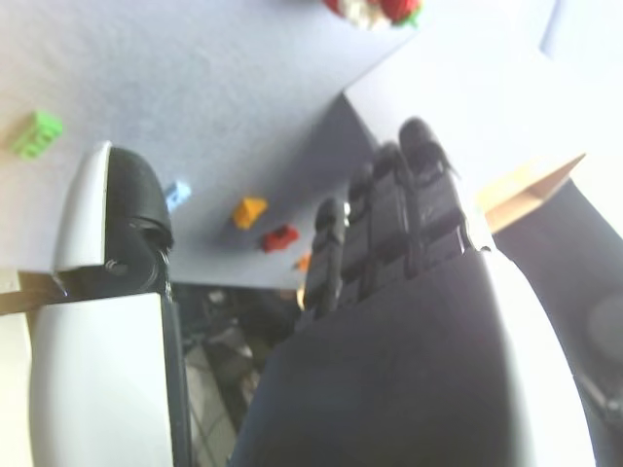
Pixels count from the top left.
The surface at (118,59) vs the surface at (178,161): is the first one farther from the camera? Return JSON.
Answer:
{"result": false}
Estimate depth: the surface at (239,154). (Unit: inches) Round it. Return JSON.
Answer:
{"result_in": 12}
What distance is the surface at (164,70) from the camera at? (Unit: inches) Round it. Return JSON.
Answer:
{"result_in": 8}
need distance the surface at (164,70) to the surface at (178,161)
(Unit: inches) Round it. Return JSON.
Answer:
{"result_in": 3}
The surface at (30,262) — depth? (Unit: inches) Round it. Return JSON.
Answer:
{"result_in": 12}
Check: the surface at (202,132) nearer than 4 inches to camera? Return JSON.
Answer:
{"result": false}
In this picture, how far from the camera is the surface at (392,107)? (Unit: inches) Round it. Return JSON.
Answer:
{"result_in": 11}
